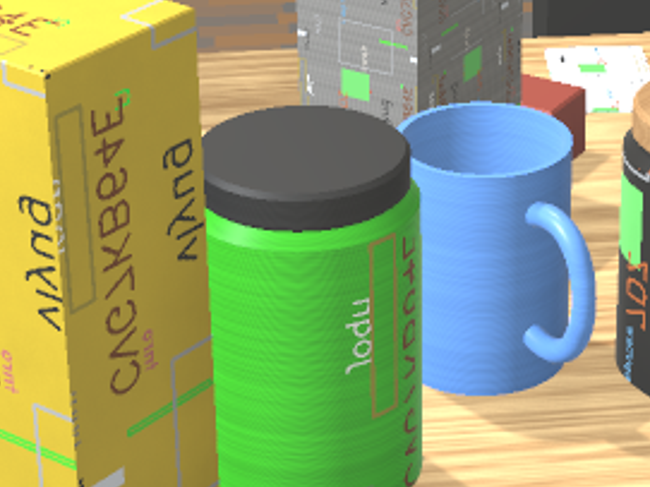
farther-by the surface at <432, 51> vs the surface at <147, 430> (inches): 7.2
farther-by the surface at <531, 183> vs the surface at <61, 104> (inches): 6.6
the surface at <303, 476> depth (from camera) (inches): 34.1
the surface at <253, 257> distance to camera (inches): 32.6
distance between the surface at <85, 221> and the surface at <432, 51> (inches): 11.1
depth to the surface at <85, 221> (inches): 30.8
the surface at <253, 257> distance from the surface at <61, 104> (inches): 4.1
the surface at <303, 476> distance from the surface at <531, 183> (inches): 6.0
